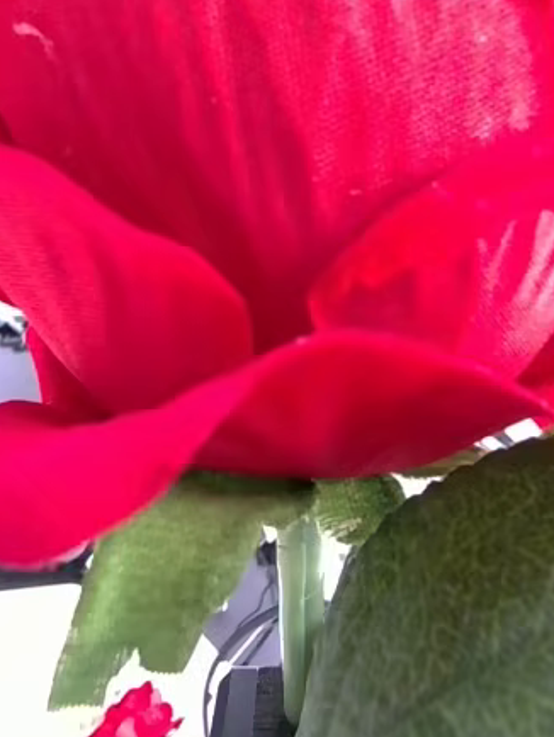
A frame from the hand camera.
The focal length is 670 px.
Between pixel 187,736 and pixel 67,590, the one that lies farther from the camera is pixel 67,590.
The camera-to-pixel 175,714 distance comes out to 0.826 meters.
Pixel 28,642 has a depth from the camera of 0.819 meters.
